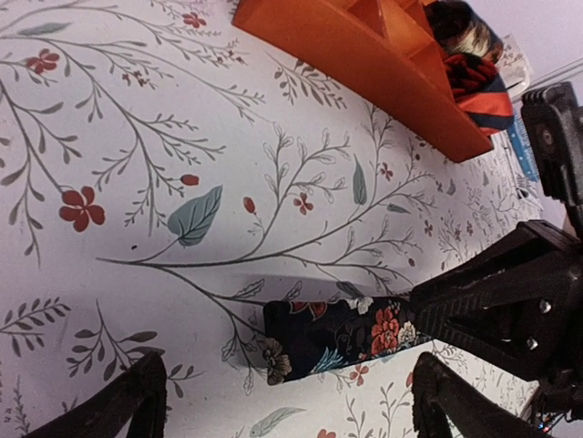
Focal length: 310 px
Please estimate the fingertips' distance from the orange compartment tray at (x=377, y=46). Measure in cm. Use a full sentence. The straight-line distance between the gripper tips and the orange compartment tray is 19.1 centimetres.
